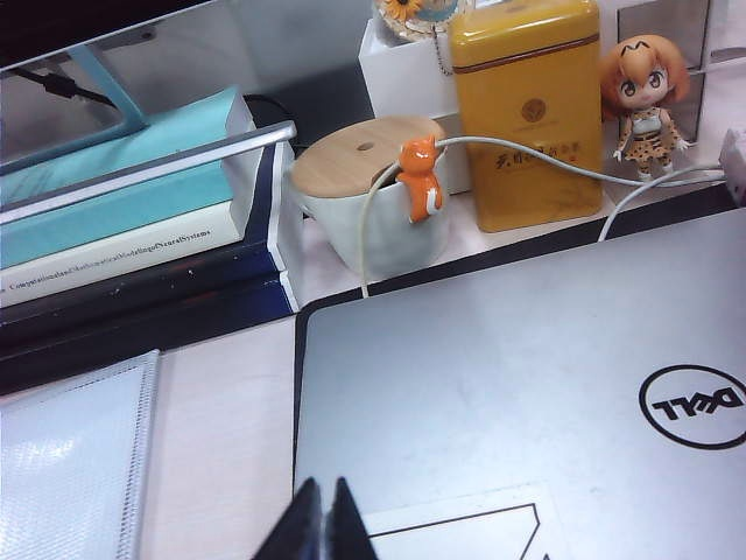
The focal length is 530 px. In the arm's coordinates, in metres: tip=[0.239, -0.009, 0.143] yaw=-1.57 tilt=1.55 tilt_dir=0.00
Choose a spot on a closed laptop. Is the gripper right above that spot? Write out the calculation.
Closed laptop: pixel (525, 386)
Going straight down, the gripper lands: below the picture
Error right in the picture ≈ 0.046 m
Error up in the picture ≈ 0.108 m
Picture right, in the arm's axes = (cos(yaw), sin(yaw)) = (cos(-1.57), sin(-1.57)) = (0.001, -1.000)
Picture up, in the arm's axes = (-sin(yaw), cos(yaw)) = (1.000, 0.001)
Move = error right × picture right + error up × picture up = 0.046 × (0.001, -1.000) + 0.108 × (1.000, 0.001) = (0.108, -0.046) m
Target = tip + move = (0.239, -0.009) + (0.108, -0.046) = (0.347, -0.055) m
Distance to move = √(0.108² + (-0.046)²) = 0.117 m
Lined up (within 0.02 m)? 0.117 ≥ 0.02, so no
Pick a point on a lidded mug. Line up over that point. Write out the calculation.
Lidded mug: pixel (378, 201)
Going straight down, the gripper lands: below the picture
Error right in the picture ≈ -0.009 m
Error up in the picture ≈ 0.226 m
Picture right, in the arm's axes = (cos(yaw), sin(yaw)) = (cos(-1.57), sin(-1.57)) = (0.001, -1.000)
Picture up, in the arm's axes = (-sin(yaw), cos(yaw)) = (1.000, 0.001)
Move = error right × picture right + error up × picture up = -0.009 × (0.001, -1.000) + 0.226 × (1.000, 0.001) = (0.226, 0.009) m
Target = tip + move = (0.239, -0.009) + (0.226, 0.009) = (0.465, 0.000) m
Distance to move = √(0.226² + 0.009²) = 0.226 m
Lined up before the move (within 0.02 m)? 0.226 ≥ 0.02, so no
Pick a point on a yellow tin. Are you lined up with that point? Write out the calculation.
Yellow tin: pixel (525, 117)
Going straight down, the gripper lands: below the picture
Error right in the picture ≈ 0.086 m
Error up in the picture ≈ 0.265 m
Picture right, in the arm's axes = (cos(yaw), sin(yaw)) = (cos(-1.57), sin(-1.57)) = (0.001, -1.000)
Picture up, in the arm's axes = (-sin(yaw), cos(yaw)) = (1.000, 0.001)
Move = error right × picture right + error up × picture up = 0.086 × (0.001, -1.000) + 0.265 × (1.000, 0.001) = (0.265, -0.086) m
Target = tip + move = (0.239, -0.009) + (0.265, -0.086) = (0.504, -0.095) m
Distance to move = √(0.265² + (-0.086)²) = 0.279 m
Lined up (within 0.02 m)? 0.279 ≥ 0.02, so no
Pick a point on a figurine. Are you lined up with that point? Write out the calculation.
Figurine: pixel (647, 98)
Going straight down, the gripper lands: below the picture
Error right in the picture ≈ 0.163 m
Error up in the picture ≈ 0.281 m
Picture right, in the arm's axes = (cos(yaw), sin(yaw)) = (cos(-1.57), sin(-1.57)) = (0.001, -1.000)
Picture up, in the arm's axes = (-sin(yaw), cos(yaw)) = (1.000, 0.001)
Move = error right × picture right + error up × picture up = 0.163 × (0.001, -1.000) + 0.281 × (1.000, 0.001) = (0.281, -0.163) m
Target = tip + move = (0.239, -0.009) + (0.281, -0.163) = (0.520, -0.172) m
Distance to move = √(0.281² + (-0.163)²) = 0.325 m
Lined up (within 0.02 m)? 0.325 ≥ 0.02, so no
